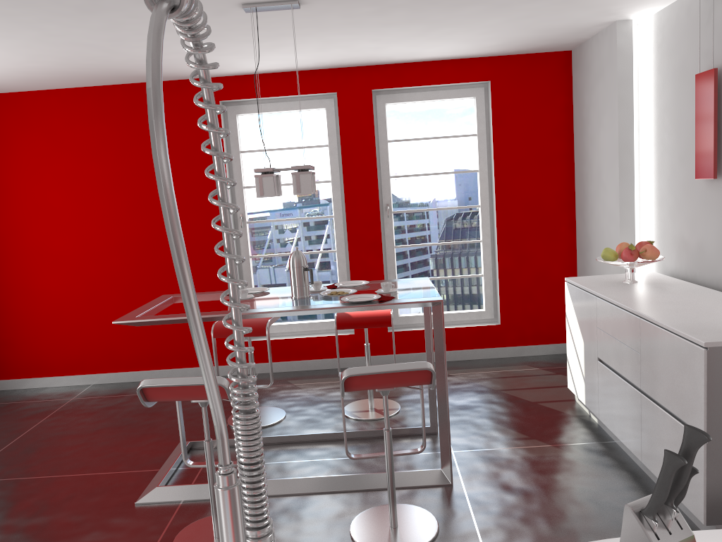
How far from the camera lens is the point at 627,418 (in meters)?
3.37

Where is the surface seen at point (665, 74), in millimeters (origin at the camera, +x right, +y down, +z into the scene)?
(1990, -1285, 4091)

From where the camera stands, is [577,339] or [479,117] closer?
[577,339]

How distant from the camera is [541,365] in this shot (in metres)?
5.26

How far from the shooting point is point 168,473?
3605mm

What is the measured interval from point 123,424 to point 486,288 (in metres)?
3.20

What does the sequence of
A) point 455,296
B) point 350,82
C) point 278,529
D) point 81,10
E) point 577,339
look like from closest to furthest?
point 278,529
point 81,10
point 577,339
point 350,82
point 455,296

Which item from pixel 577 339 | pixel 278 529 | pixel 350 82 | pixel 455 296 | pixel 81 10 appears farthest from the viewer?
pixel 455 296

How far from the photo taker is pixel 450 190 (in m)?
5.52

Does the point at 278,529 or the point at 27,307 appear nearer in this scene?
the point at 278,529

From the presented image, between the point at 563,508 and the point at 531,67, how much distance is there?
3662 mm

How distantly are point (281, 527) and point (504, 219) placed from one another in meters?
3.36

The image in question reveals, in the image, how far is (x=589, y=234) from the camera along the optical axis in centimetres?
511

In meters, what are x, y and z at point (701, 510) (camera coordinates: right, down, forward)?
(1.43, 1.01, 2.63)

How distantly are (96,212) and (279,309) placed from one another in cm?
301

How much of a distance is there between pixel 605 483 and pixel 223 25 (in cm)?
332

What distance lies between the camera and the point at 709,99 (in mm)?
3480

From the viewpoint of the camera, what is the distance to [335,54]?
4.75 metres

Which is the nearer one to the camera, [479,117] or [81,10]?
[81,10]

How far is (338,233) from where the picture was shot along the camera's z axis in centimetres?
557

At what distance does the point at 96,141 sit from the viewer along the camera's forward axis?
538 centimetres

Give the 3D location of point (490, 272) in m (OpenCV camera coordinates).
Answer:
(1.16, 0.01, 5.60)

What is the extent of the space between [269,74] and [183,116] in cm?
82
